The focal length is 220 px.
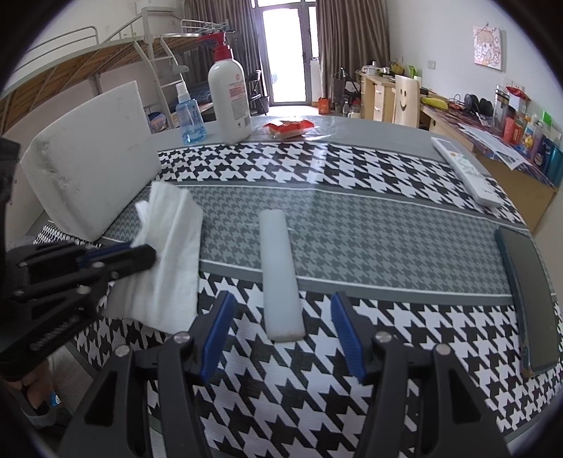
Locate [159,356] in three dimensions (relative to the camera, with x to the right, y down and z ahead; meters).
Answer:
(-0.045, 0.042, 0.061)

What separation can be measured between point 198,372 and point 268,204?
6.62 inches

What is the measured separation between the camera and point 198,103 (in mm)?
2469

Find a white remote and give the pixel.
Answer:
(464, 169)

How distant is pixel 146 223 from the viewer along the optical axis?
14.4 cm

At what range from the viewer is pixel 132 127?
0.707ft

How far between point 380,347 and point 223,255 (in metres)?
0.13

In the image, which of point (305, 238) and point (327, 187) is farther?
point (327, 187)

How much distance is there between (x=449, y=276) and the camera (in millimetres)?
133

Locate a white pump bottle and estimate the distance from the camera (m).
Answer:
[231,94], 0.269 m

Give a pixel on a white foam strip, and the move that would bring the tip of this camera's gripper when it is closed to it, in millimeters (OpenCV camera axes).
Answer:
[281, 260], offset (-1, -22, 26)

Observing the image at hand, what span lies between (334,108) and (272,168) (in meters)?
3.40

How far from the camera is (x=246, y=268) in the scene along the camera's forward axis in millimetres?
159

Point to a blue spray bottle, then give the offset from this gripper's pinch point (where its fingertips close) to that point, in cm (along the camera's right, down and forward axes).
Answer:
[190, 117], offset (-17.5, -26.8, 20.6)

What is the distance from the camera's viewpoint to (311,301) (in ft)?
0.45

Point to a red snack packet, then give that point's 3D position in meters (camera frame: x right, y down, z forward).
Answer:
[290,127], at (0.013, -0.174, 0.301)

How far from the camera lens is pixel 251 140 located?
13.10 inches

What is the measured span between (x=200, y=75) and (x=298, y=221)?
4.32m

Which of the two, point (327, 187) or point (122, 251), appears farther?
point (327, 187)

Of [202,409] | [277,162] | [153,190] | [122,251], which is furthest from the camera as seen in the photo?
[277,162]

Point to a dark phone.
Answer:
[528,299]

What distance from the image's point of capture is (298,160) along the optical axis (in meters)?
0.27

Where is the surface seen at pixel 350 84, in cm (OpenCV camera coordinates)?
(95.1, -214.9, 230.1)
